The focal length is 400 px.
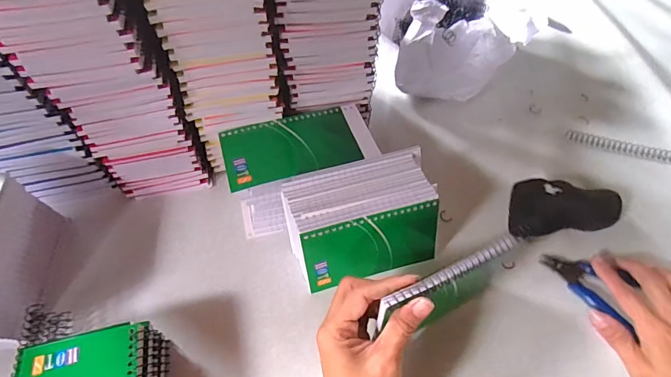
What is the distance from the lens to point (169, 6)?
0.306 m

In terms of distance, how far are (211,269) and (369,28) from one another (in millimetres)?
277

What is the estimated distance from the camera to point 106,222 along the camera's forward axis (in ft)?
1.450

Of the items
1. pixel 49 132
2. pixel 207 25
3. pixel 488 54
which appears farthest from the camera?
pixel 488 54

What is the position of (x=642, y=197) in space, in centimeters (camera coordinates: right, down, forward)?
(34.5, 1.0, 45.0)

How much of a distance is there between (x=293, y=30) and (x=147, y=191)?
0.243 metres

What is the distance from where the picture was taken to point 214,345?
364 millimetres

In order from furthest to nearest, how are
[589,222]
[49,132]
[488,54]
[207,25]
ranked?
[488,54] > [589,222] > [49,132] > [207,25]

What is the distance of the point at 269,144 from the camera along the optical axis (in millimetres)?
403

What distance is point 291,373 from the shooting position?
35.0 centimetres

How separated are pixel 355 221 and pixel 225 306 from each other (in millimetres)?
151

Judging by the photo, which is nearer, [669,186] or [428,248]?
[428,248]

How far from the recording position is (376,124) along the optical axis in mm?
509

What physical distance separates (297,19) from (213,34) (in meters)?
0.072

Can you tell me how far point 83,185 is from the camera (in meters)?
0.432

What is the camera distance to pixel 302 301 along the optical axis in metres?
0.385

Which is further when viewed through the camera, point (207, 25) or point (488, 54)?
point (488, 54)

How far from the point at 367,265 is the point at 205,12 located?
0.263 m

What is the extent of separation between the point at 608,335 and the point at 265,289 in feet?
1.038

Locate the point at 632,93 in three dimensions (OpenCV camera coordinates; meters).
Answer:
(0.406, -0.130, 0.548)

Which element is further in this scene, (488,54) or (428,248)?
(488,54)

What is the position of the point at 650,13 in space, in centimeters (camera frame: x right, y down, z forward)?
(52.2, -29.1, 66.4)

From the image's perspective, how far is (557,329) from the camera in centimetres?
37.1
